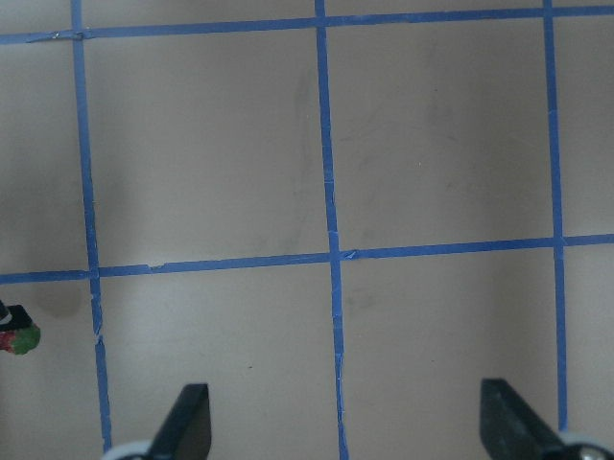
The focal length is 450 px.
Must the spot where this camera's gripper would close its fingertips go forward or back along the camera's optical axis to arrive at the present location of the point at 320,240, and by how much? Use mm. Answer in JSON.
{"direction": "forward", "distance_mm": 293}

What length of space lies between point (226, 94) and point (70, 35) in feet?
0.53

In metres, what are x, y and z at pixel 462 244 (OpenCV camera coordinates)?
(0.159, 0.014, 0.459)

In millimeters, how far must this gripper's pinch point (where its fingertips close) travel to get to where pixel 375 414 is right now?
335

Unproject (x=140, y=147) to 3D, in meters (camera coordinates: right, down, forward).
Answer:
(-0.166, -0.084, 0.442)

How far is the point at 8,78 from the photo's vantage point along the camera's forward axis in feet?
1.42

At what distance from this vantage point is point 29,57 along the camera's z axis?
43.4 cm

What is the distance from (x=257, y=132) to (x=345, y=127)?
8.9 cm

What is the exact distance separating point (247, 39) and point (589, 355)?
0.48m

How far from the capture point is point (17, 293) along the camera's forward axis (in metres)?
0.44

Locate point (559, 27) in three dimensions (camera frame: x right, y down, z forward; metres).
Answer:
(0.257, -0.209, 0.452)

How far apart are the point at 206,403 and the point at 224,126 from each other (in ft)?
1.14

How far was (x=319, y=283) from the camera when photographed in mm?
455

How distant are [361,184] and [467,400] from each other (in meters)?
0.25

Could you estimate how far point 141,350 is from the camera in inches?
17.74

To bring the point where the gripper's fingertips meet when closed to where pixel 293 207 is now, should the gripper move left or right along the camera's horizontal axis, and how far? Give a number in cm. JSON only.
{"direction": "left", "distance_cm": 2.8}

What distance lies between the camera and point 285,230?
45.1 centimetres

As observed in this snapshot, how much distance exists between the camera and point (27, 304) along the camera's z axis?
1.455 feet

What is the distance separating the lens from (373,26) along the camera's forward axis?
445 mm

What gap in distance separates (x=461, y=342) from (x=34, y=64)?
0.51m

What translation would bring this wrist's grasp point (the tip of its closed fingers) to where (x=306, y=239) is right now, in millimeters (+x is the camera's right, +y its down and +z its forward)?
(-14, -50, 292)

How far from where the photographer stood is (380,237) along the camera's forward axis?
455mm
